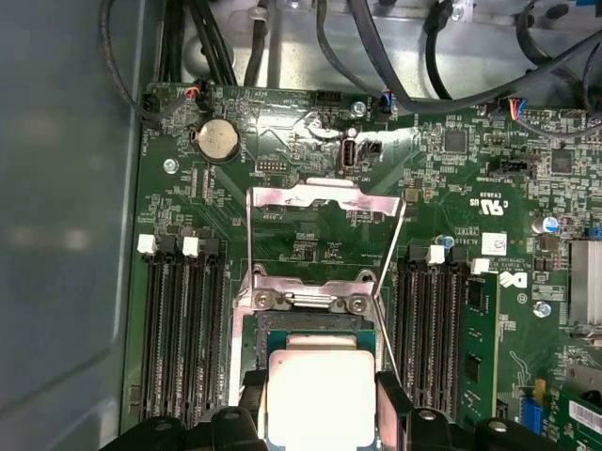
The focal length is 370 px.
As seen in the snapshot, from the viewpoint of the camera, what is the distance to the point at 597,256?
0.615ft

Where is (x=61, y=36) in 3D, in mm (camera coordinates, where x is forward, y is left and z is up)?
(125, 80, 65)

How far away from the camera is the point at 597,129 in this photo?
18.6 centimetres

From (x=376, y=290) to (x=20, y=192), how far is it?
0.487ft

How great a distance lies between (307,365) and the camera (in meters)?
0.15

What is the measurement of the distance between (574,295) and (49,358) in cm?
23.7

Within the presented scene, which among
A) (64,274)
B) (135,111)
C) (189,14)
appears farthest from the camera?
(189,14)

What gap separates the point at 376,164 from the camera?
19.3 centimetres

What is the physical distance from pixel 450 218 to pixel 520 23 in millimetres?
105

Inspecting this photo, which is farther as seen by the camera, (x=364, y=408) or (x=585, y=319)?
(x=585, y=319)

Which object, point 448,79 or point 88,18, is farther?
point 448,79

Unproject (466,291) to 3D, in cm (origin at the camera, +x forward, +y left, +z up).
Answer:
(18.3, -8.2, -3.1)

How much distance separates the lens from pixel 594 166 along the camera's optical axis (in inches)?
7.74

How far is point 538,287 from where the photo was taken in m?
0.19

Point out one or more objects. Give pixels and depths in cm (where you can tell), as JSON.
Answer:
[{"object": "cpu", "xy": [319, 394], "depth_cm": 14.5}, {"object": "load plate", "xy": [324, 200]}]

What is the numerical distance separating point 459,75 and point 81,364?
0.776 feet

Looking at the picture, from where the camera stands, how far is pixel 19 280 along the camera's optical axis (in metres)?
0.11

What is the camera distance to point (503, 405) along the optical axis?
181 mm
